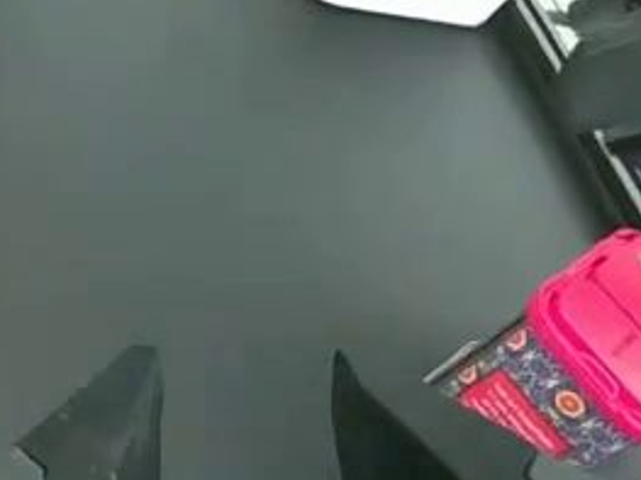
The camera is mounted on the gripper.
> Which of the two, pixel column 396, row 264 or pixel column 23, row 305, is further from the camera?
pixel column 396, row 264
> From the camera, how far is pixel column 103, row 281?
about 258mm
> Distance from pixel column 235, row 142 to pixel column 481, row 20?
about 196mm
